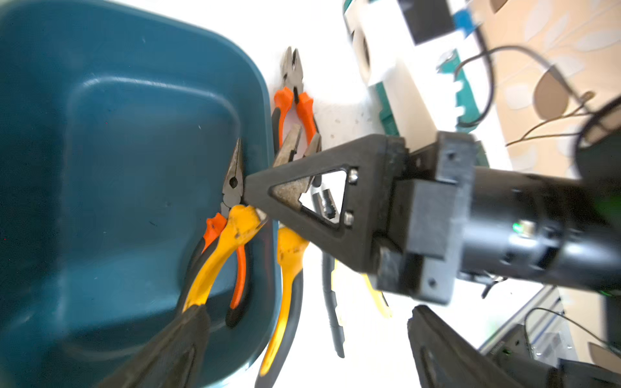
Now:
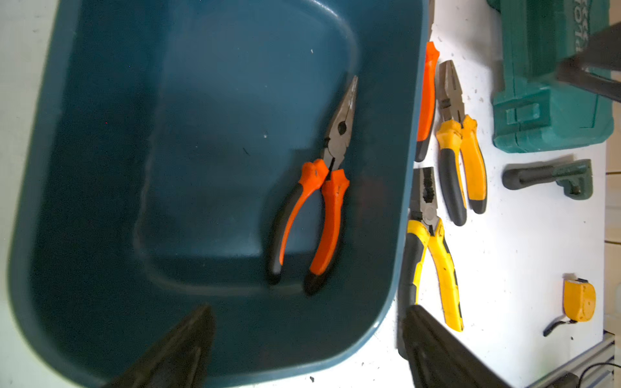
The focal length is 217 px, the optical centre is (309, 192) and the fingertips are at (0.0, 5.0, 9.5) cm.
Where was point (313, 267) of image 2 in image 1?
[232, 303]
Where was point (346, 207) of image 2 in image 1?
[251, 246]
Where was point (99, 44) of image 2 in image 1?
out of view
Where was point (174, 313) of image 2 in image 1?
[94, 379]
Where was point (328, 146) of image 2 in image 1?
[223, 200]
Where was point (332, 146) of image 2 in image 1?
[227, 200]
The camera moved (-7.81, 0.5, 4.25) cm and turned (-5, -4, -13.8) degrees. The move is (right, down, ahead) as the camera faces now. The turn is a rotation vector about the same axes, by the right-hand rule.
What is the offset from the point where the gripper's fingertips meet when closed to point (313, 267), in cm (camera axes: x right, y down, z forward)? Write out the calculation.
Match in image 1: (232, 303)
Lens distortion: small
Corrected for the turn = (232, 303) rotated by (5, 4, 13.8) degrees = (231, 260)
Parallax in x = 231 − 313 = -82 px
Pixels from centre = 231 − 309 = -78 px
Depth = (focal length × move right − pixels from centre × move ahead) ÷ parallax = (217 × (-7.81) − (-78) × 4.25) ÷ (-82) = (-1694.77 − (-331.5)) ÷ (-82) = -1363.27 ÷ (-82) = 16.6 cm
Right of the camera ≈ 0.4 cm
Down from the camera ≈ 5.4 cm
From the fingertips = (right, down, depth) − fingertips = (0.4, 5.4, 16.6) − (0.0, 5.0, 9.5) = (0.4, 0.4, 7.1) cm
Would closing now pinch that exact spot? no
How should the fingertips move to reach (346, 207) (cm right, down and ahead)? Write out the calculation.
Match in image 1: (251, 246)
Lens distortion: small
Corrected for the turn = (251, 246) rotated by (5, 4, 13.8) degrees = (259, 213)
Parallax in x = 259 − 346 = -87 px
Pixels from centre = 259 − 309 = -50 px
Depth = (focal length × move right − pixels from centre × move ahead) ÷ parallax = (217 × (-7.81) − (-50) × 4.25) ÷ (-87) = (-1694.77 − (-212.5)) ÷ (-87) = -1482.27 ÷ (-87) = 17.0 cm
Right of the camera = (x − centre x) × depth ÷ focal length = (346 − 309) × 17.0 ÷ 217 = 2.9 cm
Down from the camera = (y − centre y) × depth ÷ focal length = (207 − 192) × 17.0 ÷ 217 = 1.2 cm
From the fingertips = (right, down, depth) − fingertips = (2.9, 1.2, 17.0) − (0.0, 5.0, 9.5) = (2.9, -3.8, 7.5) cm
Would closing now pinch that exact spot? no
